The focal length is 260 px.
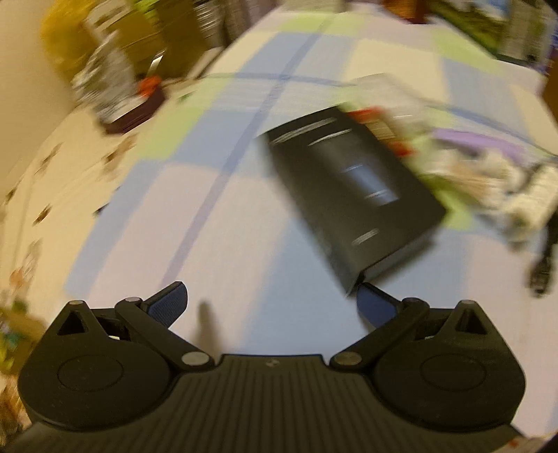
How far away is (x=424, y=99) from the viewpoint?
0.831 ft

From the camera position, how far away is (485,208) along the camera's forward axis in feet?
0.54

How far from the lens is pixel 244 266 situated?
0.608 ft

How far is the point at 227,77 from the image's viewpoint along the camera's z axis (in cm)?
32.5

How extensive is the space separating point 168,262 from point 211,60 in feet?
4.00

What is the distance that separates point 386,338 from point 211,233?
6.33 inches

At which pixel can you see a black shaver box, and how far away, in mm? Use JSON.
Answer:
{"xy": [352, 195], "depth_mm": 151}

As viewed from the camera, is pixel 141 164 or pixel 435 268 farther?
pixel 141 164

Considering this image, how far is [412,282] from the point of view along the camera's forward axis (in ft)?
0.53

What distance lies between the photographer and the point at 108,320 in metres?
0.08

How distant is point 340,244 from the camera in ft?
0.47

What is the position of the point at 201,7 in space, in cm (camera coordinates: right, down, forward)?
(-36.2, -109.0, 94.6)

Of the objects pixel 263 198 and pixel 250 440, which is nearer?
pixel 250 440

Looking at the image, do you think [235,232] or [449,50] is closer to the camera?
[235,232]

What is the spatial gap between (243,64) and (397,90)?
228 millimetres

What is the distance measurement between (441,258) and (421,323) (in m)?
0.11

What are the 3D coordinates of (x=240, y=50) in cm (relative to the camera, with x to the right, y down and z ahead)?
(-5.5, -28.7, 36.6)

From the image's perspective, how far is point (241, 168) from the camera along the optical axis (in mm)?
233
